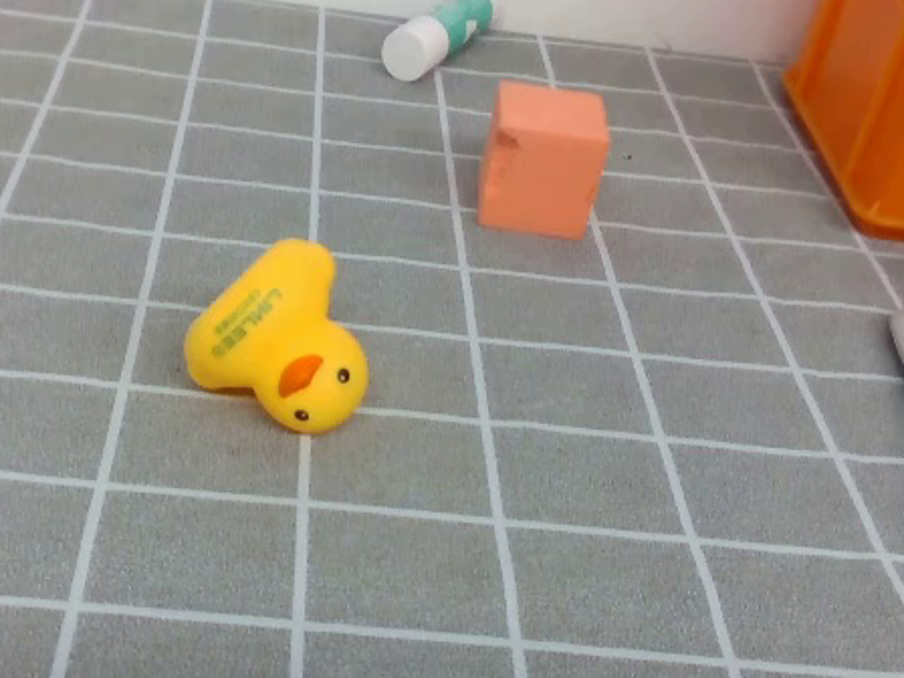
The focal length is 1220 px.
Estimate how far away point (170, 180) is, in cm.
41.3
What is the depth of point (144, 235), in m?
0.386
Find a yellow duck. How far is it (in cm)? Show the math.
Location: (267, 340)
Opposite edges: (231, 285), (353, 408)
Apparent size = sqrt((353 - 231)**2 + (408 - 285)**2) = 173 px
Real size ~ 4.5 cm
Distance from the camera = focal length * real size / apparent size = 1220 * 4.5 / 173 = 31.7 cm
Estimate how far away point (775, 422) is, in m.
0.349
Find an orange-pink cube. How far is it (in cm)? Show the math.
Location: (549, 134)
Opposite edges: (533, 233), (554, 90)
Apparent size = sqrt((554 - 533)**2 + (233 - 90)**2) = 145 px
Real size ~ 4.8 cm
Distance from the camera = focal length * real size / apparent size = 1220 * 4.8 / 145 = 40.4 cm
